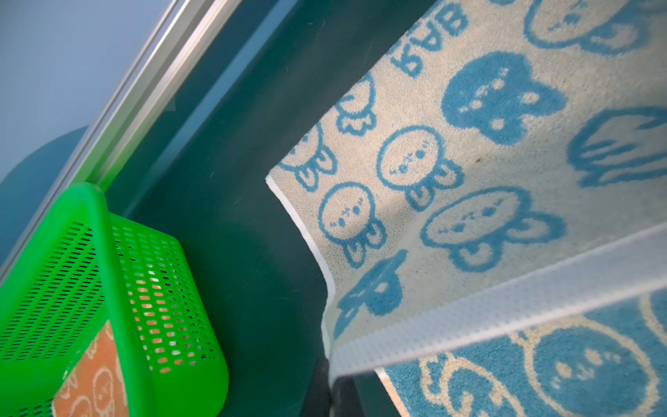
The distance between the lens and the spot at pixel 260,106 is 25.9 centimetres.
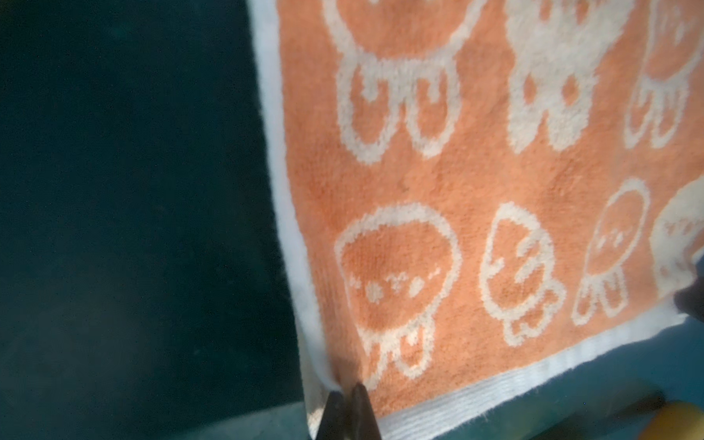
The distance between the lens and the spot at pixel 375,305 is 9.7 centimetres.
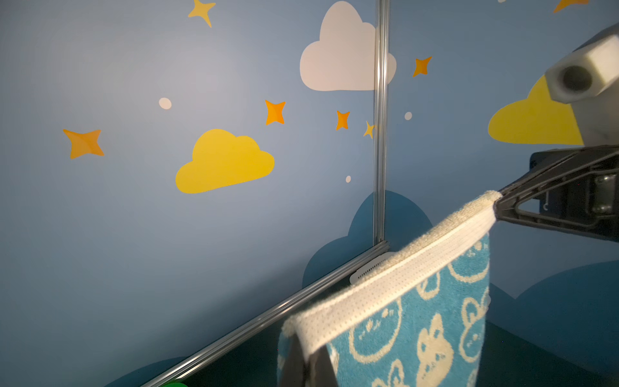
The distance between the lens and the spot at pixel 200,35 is 44.1 centimetres.
